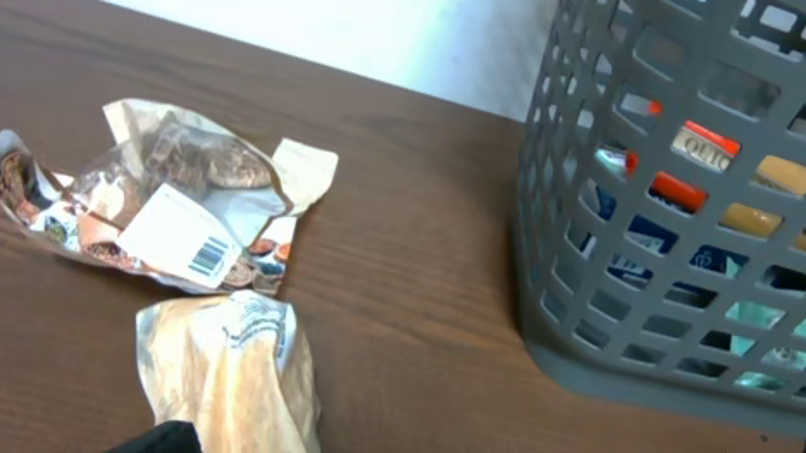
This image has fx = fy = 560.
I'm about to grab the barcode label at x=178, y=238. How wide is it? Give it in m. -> 0.050 metres
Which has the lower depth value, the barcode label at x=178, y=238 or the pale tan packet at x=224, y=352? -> The pale tan packet
